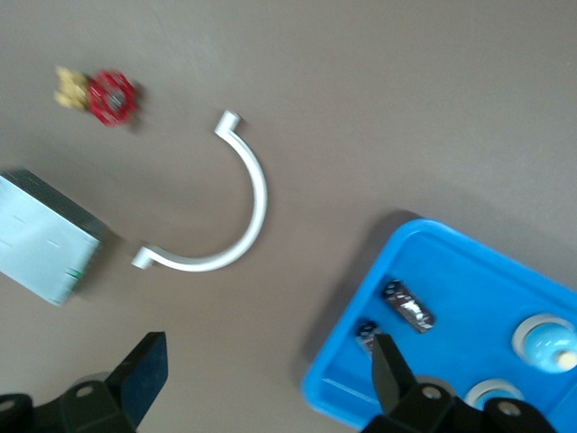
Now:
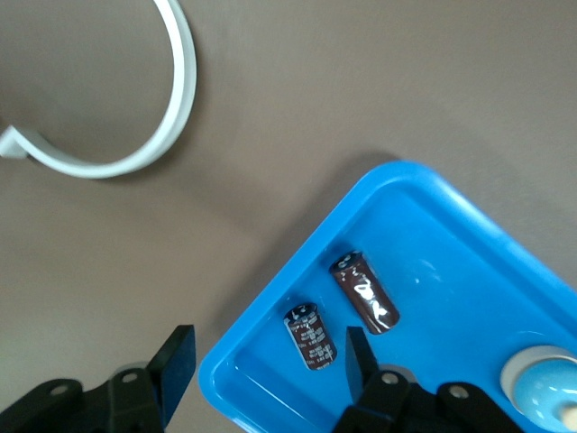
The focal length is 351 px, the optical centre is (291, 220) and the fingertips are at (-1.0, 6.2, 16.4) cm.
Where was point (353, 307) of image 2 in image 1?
[403, 317]
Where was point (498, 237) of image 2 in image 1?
[489, 253]
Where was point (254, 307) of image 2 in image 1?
[336, 334]
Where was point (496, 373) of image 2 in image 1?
[510, 340]
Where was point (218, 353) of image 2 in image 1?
[313, 372]
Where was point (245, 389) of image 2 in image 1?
[335, 393]
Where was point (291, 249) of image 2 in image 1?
[350, 288]
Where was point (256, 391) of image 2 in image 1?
[342, 393]
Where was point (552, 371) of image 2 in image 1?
[547, 331]
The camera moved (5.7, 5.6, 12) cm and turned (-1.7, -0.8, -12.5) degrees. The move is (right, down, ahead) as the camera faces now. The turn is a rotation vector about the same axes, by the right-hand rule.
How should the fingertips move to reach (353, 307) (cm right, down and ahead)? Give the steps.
Match in image 1: (403, 317)
Lens distortion: small
Corrected for the turn = (403, 317) rotated by (1.7, 0.8, 12.5) degrees = (385, 329)
Disparity in x = 385 − 353 = 32 px
Pixels from centre = 385 − 291 = 94 px
Depth = (focal length × move right − pixels from centre × move ahead) / disparity = (351 × 5.7 − 94 × 12) / 32 = (2000.7 − 1128) / 32 = 872.7 / 32 = 27.3 cm
Right of the camera = (x − centre x) × depth / focal length = (353 − 291) × 27.3 / 351 = 4.8 cm
Down from the camera = (y − centre y) × depth / focal length = (307 − 220) × 27.3 / 351 = 6.8 cm
Offset = (right, down, depth) − fingertips = (4.8, 6.8, 27.3) − (-1.0, 6.2, 16.4) = (5.8, 0.6, 10.9) cm
Between the fingers? no
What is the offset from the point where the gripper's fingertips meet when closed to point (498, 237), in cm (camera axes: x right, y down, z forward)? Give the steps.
Match in image 1: (489, 253)
Lens distortion: small
Corrected for the turn = (489, 253) rotated by (1.7, 0.8, 12.5) degrees = (484, 286)
Disparity in y = 286 − 237 = 49 px
Pixels from centre = 286 − 220 = 66 px
Depth = (focal length × move down − pixels from centre × move ahead) / disparity = (351 × 5.6 − 66 × 12) / 49 = (1965.6 − 792) / 49 = 1173.6 / 49 = 24.0 cm
Right of the camera ≈ 14.3 cm
Down from the camera ≈ 1.2 cm
Offset = (right, down, depth) − fingertips = (14.3, 1.2, 24.0) − (-1.0, 6.2, 16.4) = (15.3, -5.0, 7.6) cm
Between the fingers? no
